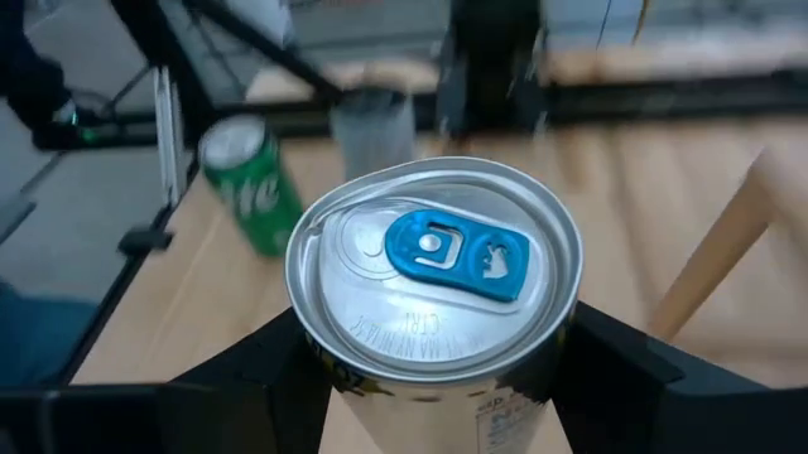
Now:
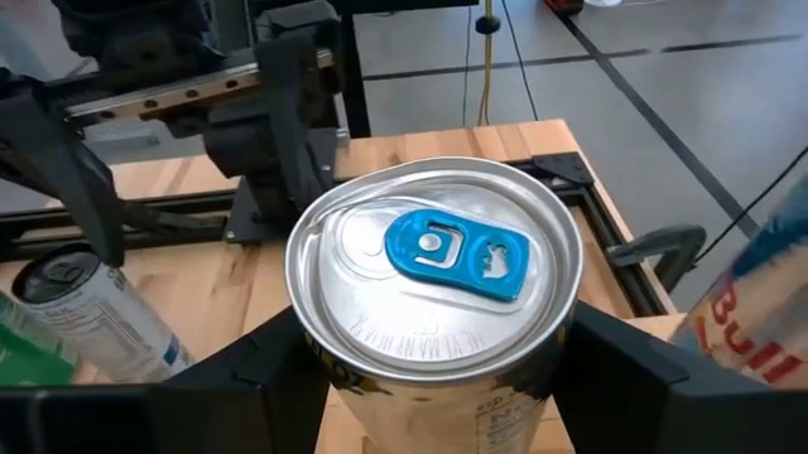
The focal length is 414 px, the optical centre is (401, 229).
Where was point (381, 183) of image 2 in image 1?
moved
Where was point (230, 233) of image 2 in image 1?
[445, 119]
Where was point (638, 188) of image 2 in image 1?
hidden
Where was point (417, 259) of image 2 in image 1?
moved
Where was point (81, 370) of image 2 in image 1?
hidden
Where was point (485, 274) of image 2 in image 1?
moved
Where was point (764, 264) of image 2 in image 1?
out of view
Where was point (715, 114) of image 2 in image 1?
out of view
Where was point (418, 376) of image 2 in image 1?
moved
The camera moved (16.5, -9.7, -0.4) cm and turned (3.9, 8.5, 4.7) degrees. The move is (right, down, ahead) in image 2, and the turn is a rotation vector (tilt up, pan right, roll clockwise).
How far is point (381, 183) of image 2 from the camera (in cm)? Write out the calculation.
In image 1: it moved, so can't triangulate
Depth by eye ≈ 8.8 cm
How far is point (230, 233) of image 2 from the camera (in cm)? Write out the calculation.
In image 1: (445, 119)
Lens distortion: small
Corrected for the turn = (445, 119) rotated by (-3.9, -8.5, -4.7) degrees = (375, 148)
Disparity in x = 375 − 230 = 145 px
Pixels from centre = 375 − 401 = -26 px
Depth = (focal length × move right − pixels from centre × move ahead) / disparity = (414 × 16.5 − (-26) × (-0.4)) / 145 = (6831 − 10.4) / 145 = 6820.6 / 145 = 47.0 cm
